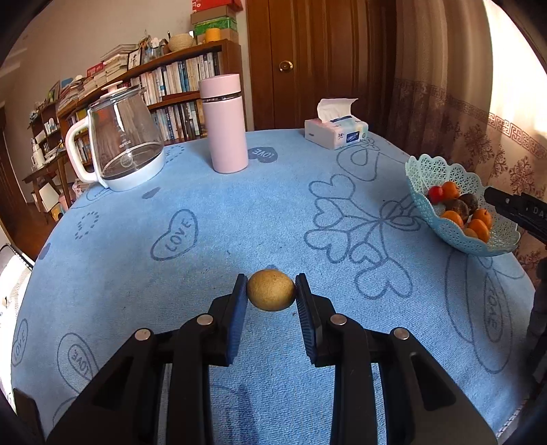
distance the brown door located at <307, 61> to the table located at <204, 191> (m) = 1.076
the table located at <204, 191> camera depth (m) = 0.298
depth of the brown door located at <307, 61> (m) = 0.887
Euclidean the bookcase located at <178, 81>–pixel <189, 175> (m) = 0.957
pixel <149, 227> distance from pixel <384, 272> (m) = 0.282
